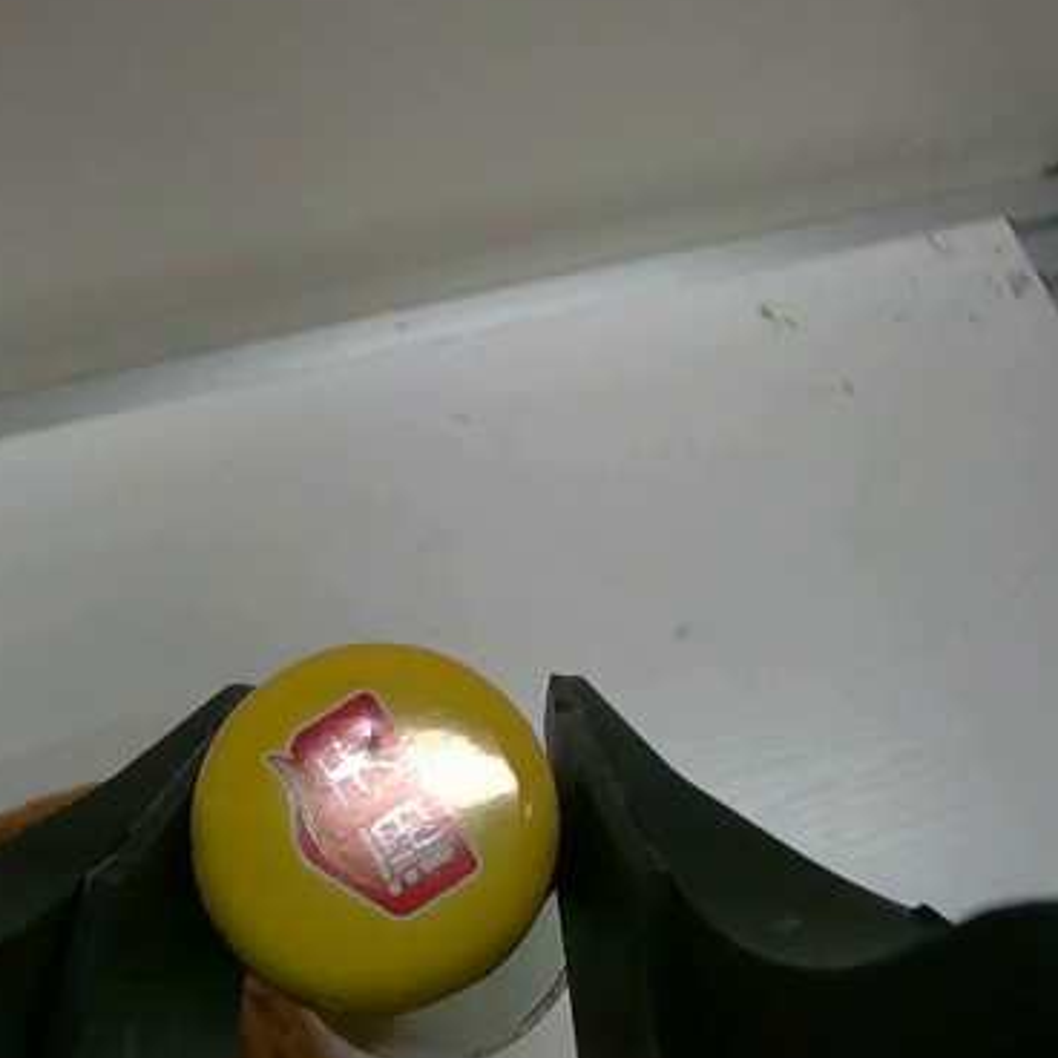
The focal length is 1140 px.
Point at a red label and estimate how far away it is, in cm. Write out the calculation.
Pixel: (372, 823)
Endpoints: (310, 722), (425, 908)
Size in the image = sqrt((425 - 310)^2 + (908 - 722)^2) = 219 px
Real size: about 1.9 cm
Distance = focal length * real size / size in the image = 1140 * 1.9 / 219 = 9.9 cm
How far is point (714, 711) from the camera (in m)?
0.387
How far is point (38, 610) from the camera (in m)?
0.408
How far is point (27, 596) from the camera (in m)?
0.410
